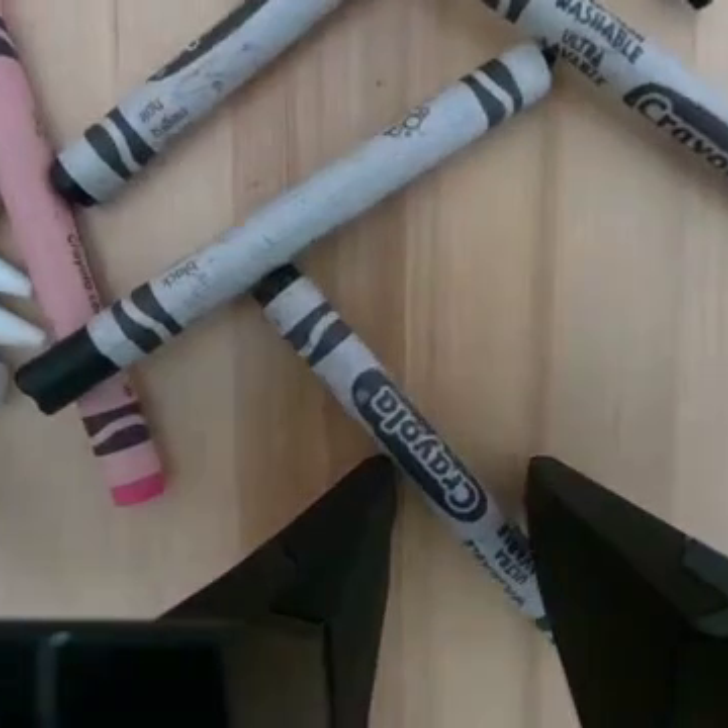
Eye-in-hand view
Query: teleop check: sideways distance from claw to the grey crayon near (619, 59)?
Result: 1.9 centimeters right
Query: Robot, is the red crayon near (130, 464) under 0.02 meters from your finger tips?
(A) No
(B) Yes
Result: A
